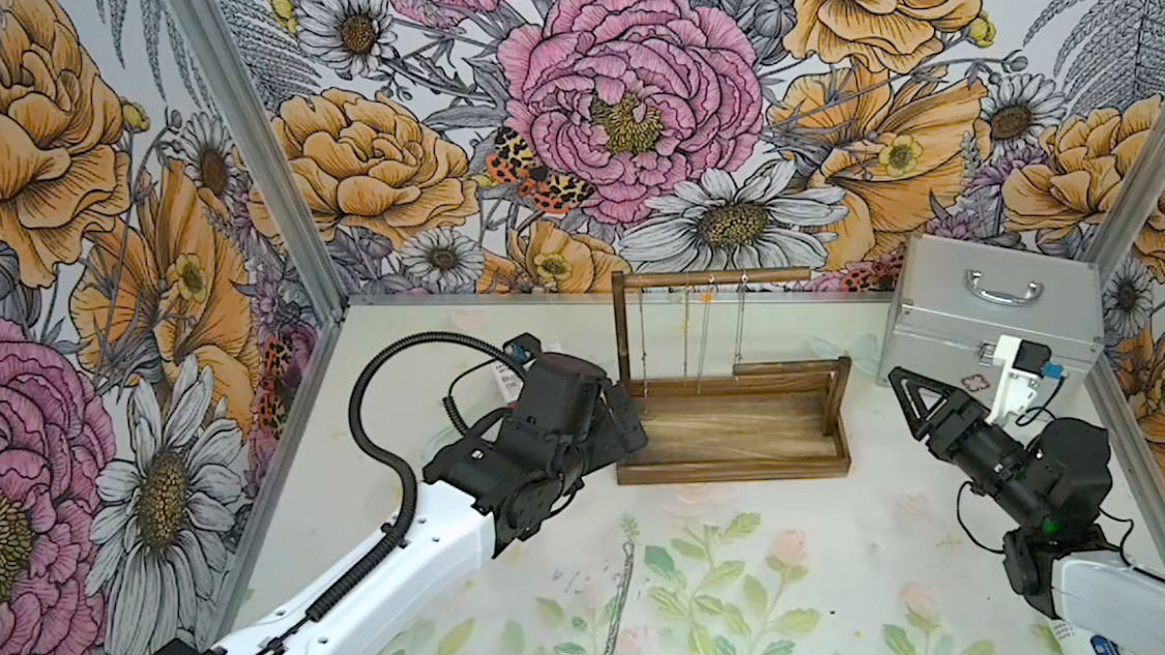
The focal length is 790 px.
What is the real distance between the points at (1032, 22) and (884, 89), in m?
0.18
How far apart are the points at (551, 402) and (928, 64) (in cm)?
68.8
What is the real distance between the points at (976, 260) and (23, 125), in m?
1.05
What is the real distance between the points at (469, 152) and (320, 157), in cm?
21.0
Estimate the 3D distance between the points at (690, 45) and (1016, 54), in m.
0.41
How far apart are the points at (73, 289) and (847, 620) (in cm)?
86.7
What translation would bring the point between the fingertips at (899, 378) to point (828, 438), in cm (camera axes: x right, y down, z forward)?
-3.3, 8.4, 22.0
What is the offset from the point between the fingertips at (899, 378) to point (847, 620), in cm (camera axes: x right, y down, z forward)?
-4.1, 28.2, 6.9
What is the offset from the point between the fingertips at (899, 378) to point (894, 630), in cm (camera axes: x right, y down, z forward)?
1.1, 29.1, 5.9
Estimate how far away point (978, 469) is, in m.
0.76
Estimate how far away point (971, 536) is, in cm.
78.0
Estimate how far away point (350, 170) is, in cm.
109.4
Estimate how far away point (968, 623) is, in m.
0.92
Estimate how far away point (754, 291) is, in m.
1.29
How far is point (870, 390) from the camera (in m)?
1.13
